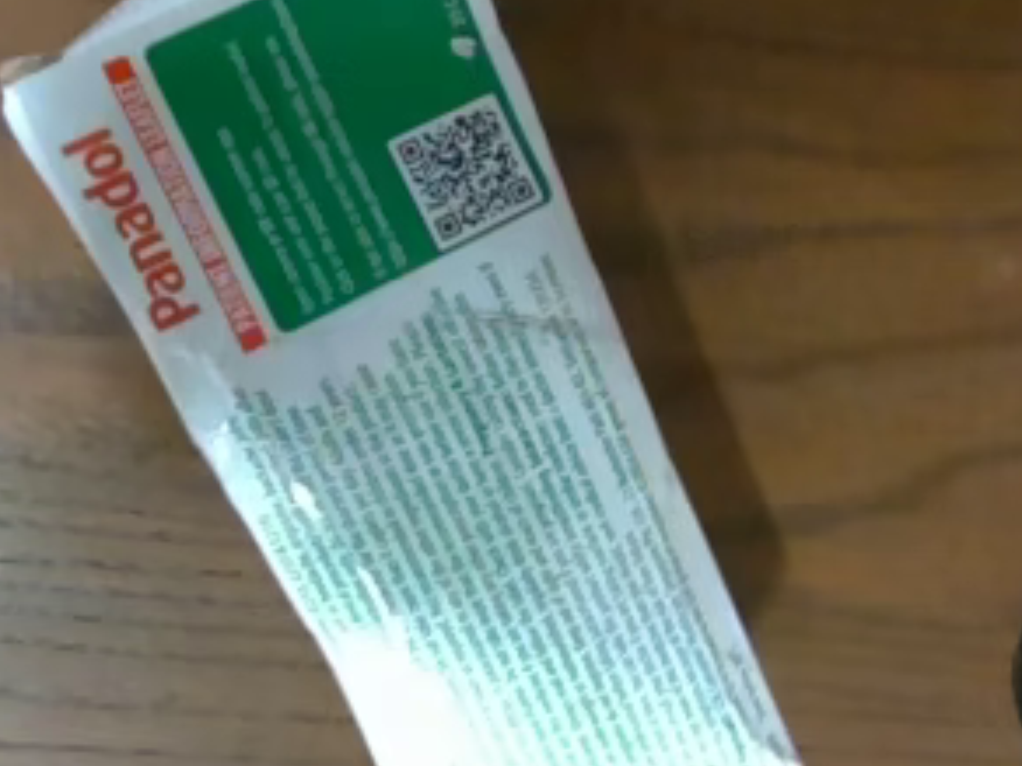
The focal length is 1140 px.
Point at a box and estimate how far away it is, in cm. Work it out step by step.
Pixel: (362, 309)
Edges: (227, 491), (622, 330)
Size in pixels = sqrt((622 - 227)^2 + (491 - 330)^2) = 427 px
Real size: about 4.7 cm
Depth = focal length * real size / size in pixels = 1140 * 4.7 / 427 = 12.5 cm
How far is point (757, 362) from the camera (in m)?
0.167
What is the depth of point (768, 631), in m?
0.173
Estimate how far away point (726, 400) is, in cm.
16.6
